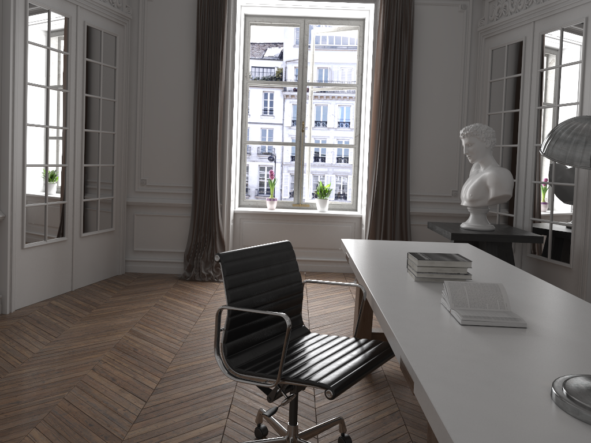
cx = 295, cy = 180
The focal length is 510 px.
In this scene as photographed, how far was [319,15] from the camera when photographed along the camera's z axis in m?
6.04

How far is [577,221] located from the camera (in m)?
4.12

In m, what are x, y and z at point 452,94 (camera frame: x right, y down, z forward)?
(1.70, -0.92, 5.52)

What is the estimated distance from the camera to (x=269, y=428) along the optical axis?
96.8 inches

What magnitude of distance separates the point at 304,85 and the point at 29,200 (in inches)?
130

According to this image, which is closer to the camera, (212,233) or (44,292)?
(44,292)

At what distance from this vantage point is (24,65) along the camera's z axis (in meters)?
4.10

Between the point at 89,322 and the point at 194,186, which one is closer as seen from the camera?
the point at 89,322

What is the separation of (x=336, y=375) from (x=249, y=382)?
320 millimetres

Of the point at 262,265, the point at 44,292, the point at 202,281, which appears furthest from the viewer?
the point at 202,281

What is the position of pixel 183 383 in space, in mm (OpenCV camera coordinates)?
(-638, 1161, 2912)

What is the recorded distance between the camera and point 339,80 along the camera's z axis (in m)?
9.02

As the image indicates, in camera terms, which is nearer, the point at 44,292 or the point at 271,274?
the point at 271,274

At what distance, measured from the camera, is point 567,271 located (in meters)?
4.21

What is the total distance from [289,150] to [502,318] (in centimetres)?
743

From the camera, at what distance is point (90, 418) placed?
2491 millimetres

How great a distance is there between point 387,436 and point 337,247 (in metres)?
3.55

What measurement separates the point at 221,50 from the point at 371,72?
5.35 ft

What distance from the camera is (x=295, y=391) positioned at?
6.60 feet

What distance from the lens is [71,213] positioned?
4.70 metres

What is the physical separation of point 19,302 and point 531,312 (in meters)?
3.89

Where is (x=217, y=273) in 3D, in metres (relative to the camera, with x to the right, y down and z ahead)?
(-0.83, 0.99, 5.38)

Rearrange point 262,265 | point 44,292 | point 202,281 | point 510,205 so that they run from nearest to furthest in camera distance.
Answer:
point 262,265
point 44,292
point 510,205
point 202,281
